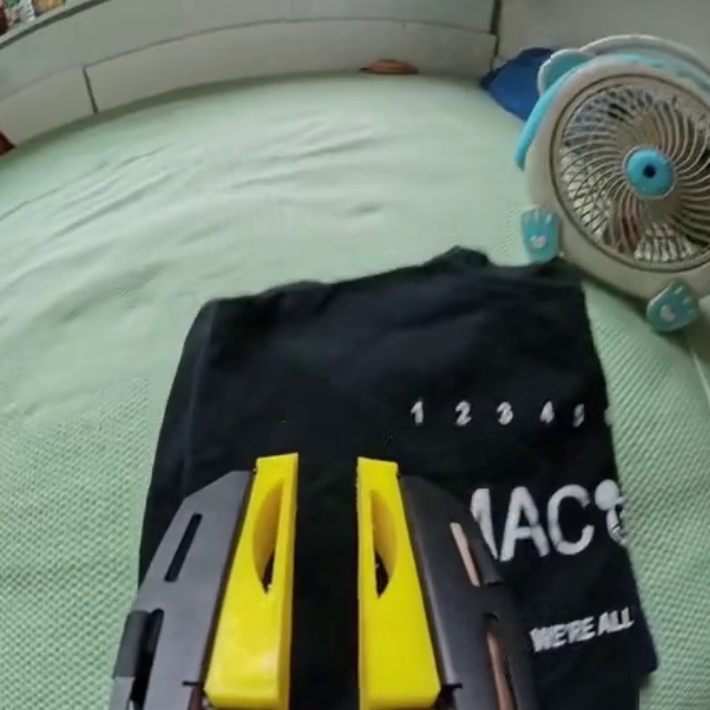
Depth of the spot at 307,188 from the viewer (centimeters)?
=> 51.0 cm
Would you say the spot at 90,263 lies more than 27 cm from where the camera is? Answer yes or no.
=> Yes
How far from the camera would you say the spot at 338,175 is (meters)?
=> 0.541 m
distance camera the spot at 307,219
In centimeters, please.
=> 45.0 cm
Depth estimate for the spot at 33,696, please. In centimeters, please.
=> 13.2 cm
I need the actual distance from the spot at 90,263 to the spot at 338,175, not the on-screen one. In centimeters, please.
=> 34.2 cm
